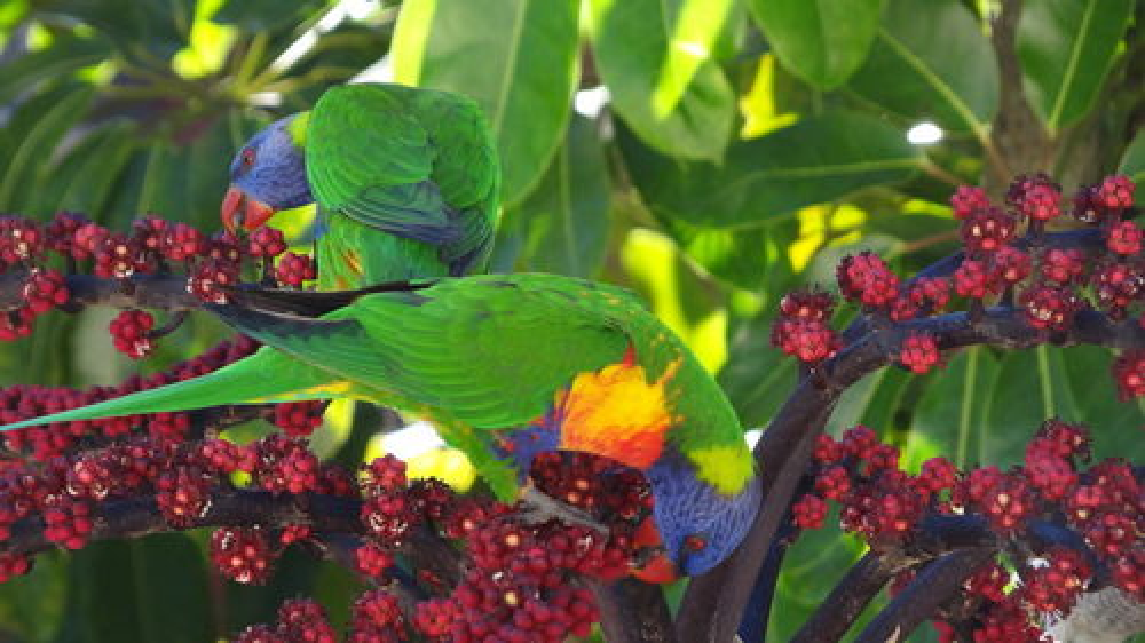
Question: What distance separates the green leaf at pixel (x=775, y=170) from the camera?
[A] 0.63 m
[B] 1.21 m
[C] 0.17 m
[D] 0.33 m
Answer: B

